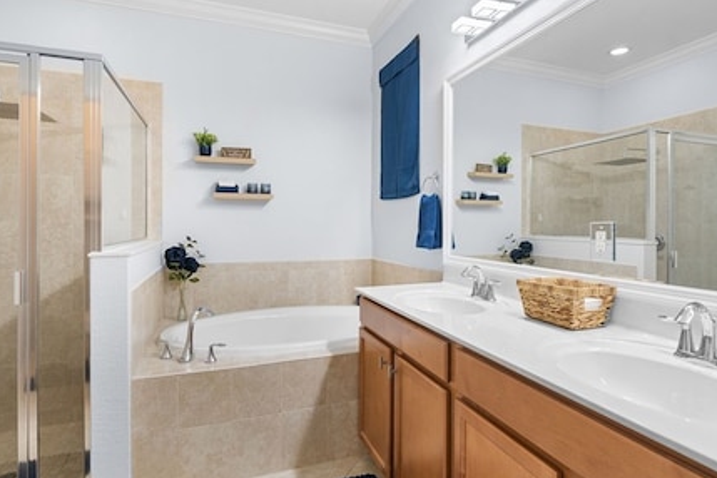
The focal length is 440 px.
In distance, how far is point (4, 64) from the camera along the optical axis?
180 centimetres

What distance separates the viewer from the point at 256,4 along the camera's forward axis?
2.89 meters

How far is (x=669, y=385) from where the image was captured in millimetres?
999

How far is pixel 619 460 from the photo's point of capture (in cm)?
75

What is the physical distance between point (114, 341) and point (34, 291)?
364 mm

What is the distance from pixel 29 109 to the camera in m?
1.83

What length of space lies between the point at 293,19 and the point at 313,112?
25.3 inches

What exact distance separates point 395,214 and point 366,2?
1.39 meters

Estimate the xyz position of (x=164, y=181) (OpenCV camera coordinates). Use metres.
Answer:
(-1.24, -0.38, 2.91)

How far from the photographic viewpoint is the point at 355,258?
3.33 m

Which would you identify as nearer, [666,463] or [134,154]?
[666,463]

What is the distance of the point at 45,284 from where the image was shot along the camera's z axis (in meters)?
2.21

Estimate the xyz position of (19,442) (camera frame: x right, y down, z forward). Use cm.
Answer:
(-134, 80, 187)

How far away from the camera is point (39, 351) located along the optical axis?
188cm

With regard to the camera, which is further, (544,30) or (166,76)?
(166,76)

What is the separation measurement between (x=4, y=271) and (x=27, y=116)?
0.64 metres

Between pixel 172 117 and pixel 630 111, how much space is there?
262cm

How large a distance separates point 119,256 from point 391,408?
125 centimetres

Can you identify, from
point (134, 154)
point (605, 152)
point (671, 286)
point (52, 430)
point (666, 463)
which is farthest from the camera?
point (134, 154)

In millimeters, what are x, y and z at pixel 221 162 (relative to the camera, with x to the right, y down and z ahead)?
(-899, -512, 2973)

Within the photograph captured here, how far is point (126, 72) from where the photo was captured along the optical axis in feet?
9.27

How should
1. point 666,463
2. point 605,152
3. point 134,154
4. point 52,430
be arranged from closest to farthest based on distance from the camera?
1. point 666,463
2. point 605,152
3. point 52,430
4. point 134,154

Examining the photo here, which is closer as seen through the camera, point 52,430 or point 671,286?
point 671,286
